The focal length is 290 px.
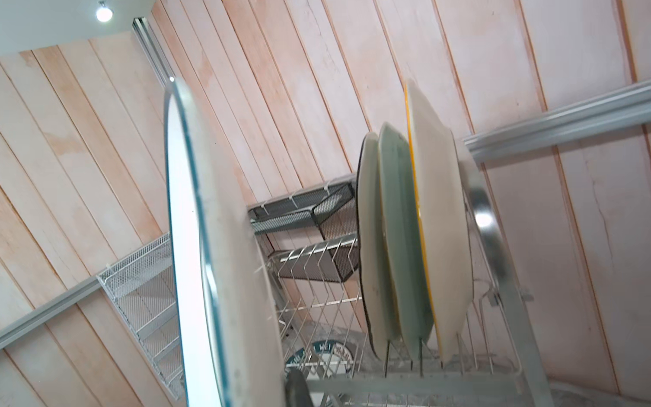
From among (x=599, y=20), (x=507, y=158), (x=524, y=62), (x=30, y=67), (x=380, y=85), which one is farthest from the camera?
(x=30, y=67)

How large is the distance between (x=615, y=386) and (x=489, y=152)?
357 mm

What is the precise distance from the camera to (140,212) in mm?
665

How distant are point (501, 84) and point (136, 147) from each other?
0.746m

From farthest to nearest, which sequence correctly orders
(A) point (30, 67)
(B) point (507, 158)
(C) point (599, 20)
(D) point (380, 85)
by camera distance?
(A) point (30, 67) > (D) point (380, 85) > (B) point (507, 158) > (C) point (599, 20)

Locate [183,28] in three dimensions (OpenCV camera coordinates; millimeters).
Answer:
(-357, -407, 698)

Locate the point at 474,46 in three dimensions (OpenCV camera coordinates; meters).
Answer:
(0.182, -0.183, 0.417)

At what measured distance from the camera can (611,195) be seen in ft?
1.320

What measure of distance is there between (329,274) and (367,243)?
0.953 feet

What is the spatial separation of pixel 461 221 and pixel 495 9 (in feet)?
0.998

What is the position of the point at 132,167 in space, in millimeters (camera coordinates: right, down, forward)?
(-488, -85, 664)

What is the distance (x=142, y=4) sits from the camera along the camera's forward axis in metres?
0.696

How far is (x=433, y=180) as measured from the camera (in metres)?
0.196

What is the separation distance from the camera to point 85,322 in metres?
0.554

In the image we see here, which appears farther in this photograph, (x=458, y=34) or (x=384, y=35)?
(x=384, y=35)

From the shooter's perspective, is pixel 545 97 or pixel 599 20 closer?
pixel 599 20

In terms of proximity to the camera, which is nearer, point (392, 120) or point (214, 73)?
point (392, 120)

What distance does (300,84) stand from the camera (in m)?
0.584

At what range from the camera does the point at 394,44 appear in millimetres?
465

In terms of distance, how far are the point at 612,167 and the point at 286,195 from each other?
1.686 ft

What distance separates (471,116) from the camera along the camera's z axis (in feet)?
1.481

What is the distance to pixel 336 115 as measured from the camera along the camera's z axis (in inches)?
22.29

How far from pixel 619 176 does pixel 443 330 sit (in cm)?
33.0
